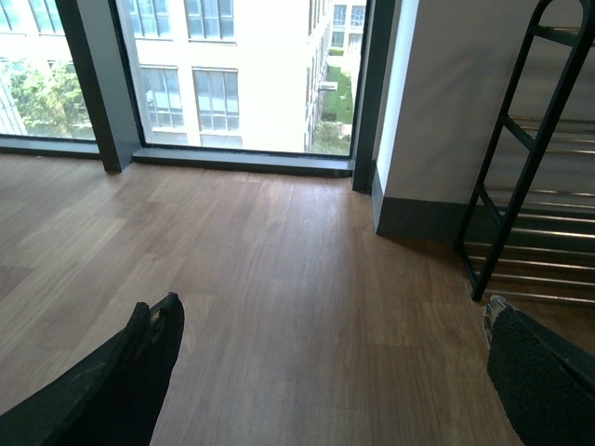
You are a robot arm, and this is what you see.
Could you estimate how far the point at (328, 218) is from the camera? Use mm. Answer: Approximately 1066 millimetres.
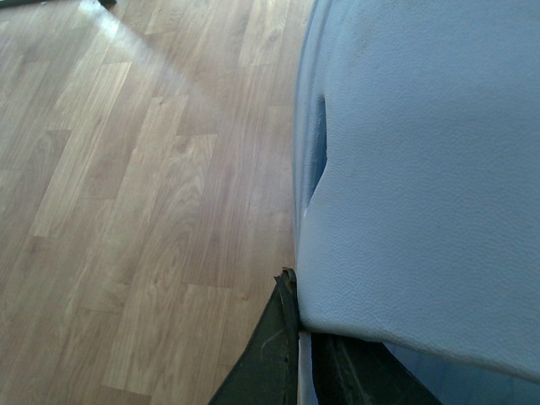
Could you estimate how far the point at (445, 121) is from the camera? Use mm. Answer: Approximately 65 millimetres.
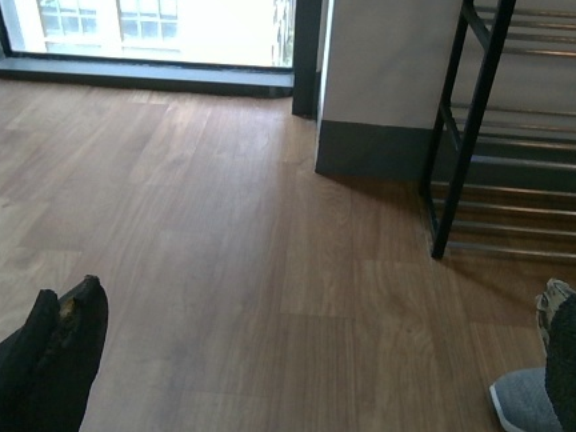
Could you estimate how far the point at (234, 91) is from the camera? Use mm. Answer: Approximately 1337 millimetres.
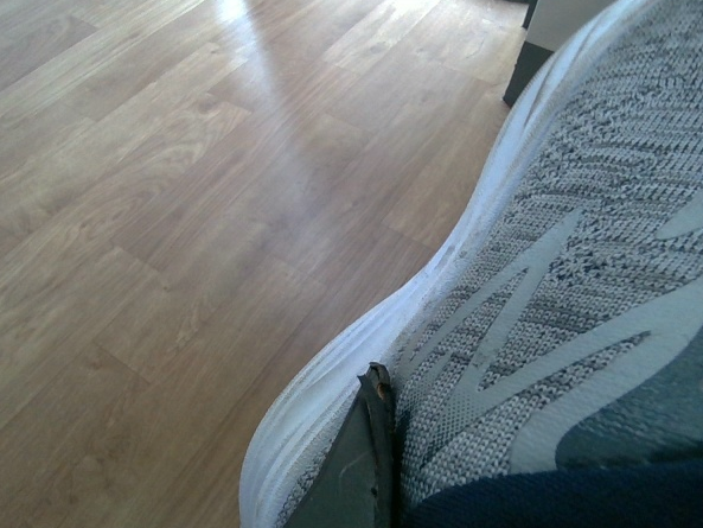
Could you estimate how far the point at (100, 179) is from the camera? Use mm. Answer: Approximately 758 millimetres.
